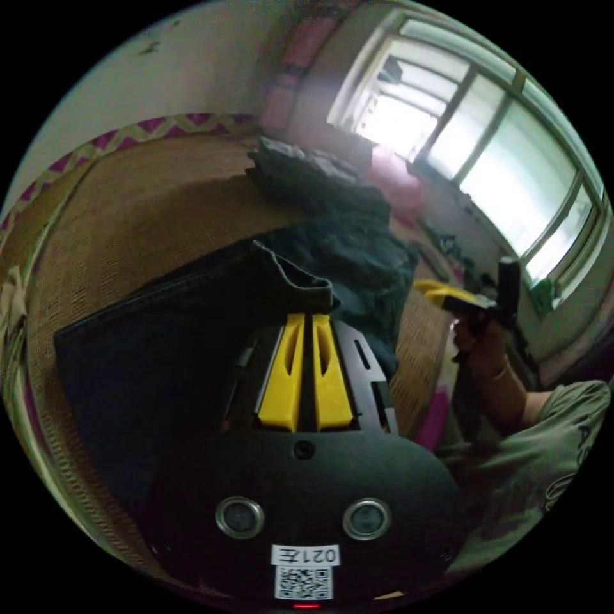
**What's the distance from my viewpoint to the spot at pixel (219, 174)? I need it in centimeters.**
42.2 cm

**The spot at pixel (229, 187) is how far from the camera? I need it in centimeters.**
39.2 cm

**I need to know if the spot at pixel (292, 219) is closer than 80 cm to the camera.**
Yes

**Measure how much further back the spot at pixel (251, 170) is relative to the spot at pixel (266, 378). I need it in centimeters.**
34.7 cm

